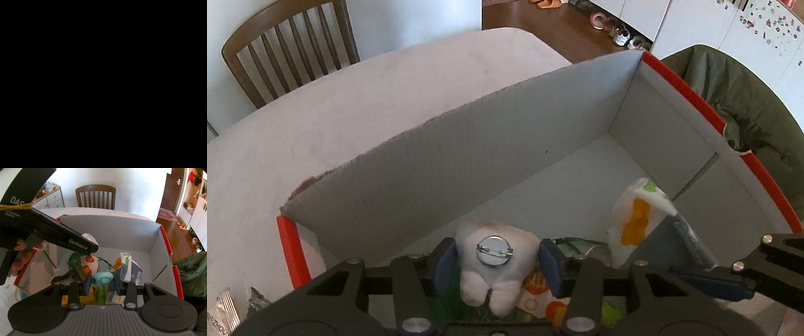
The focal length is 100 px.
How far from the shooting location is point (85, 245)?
115 mm

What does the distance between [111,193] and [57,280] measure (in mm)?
990

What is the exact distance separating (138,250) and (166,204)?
2821 millimetres

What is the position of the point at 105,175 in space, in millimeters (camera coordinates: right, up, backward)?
(31, 875, -806)

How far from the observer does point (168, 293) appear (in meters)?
0.061

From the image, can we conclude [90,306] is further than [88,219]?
No

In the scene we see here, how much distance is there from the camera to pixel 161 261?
185mm

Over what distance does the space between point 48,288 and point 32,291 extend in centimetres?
13.8

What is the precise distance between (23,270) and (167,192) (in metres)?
3.007

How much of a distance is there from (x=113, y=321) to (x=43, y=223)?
97 millimetres

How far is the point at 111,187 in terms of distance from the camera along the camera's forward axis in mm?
809

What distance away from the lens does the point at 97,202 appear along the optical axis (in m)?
1.017

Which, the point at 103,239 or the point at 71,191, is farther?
the point at 71,191

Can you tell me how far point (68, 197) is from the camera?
3.621ft

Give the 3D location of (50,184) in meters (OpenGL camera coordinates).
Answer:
(-0.688, 0.926, -0.888)

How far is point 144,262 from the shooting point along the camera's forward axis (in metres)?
0.262

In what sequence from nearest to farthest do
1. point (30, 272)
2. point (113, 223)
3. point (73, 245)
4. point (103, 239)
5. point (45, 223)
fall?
point (45, 223) → point (73, 245) → point (30, 272) → point (113, 223) → point (103, 239)

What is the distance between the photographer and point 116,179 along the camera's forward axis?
82.0cm

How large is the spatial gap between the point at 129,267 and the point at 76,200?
1.282m

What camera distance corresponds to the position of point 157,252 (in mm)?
213

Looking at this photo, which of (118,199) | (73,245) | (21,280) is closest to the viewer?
(73,245)

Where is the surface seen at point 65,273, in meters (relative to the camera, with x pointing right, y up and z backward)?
(-0.096, -0.052, -0.235)

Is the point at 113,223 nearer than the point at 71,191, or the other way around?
the point at 113,223
